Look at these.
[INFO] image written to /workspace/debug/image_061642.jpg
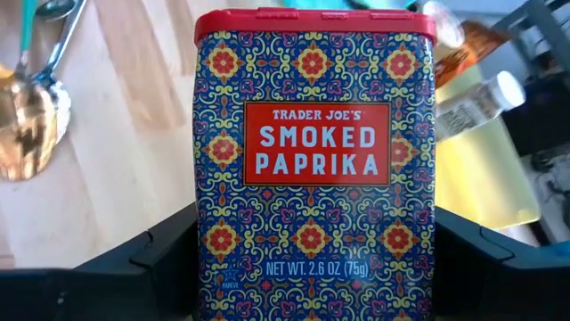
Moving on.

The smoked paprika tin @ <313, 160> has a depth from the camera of 0.074 metres.
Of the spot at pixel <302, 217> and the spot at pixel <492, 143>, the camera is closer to the spot at pixel <302, 217>.
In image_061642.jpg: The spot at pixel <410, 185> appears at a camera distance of 0.074 metres.
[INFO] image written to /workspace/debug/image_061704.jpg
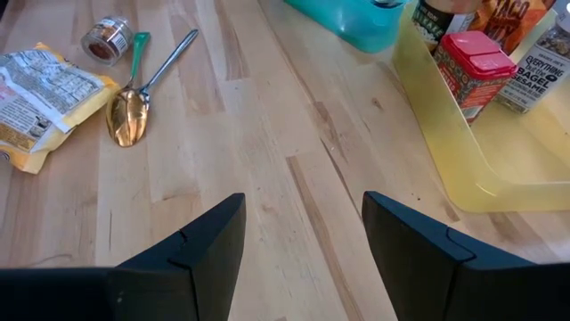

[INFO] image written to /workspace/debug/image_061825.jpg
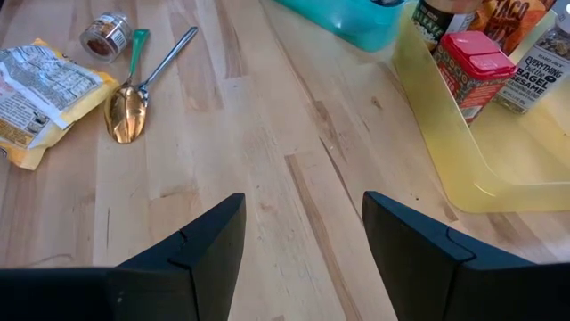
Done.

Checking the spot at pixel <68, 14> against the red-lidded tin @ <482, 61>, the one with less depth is the red-lidded tin @ <482, 61>.
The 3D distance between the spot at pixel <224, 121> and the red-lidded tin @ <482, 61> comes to 0.257 metres.
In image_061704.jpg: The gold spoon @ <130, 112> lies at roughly 0.305 metres from the camera.
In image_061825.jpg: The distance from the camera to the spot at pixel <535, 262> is 0.243 metres.
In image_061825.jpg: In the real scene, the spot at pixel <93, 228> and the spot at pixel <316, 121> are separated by 0.235 metres, point to point.
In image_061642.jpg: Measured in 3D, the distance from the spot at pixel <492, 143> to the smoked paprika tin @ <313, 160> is 0.438 metres.
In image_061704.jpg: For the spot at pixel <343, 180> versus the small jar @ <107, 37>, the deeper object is the small jar @ <107, 37>.
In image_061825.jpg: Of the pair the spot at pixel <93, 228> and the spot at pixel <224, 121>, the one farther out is the spot at pixel <224, 121>.
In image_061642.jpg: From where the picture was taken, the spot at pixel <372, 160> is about 0.074 metres away.
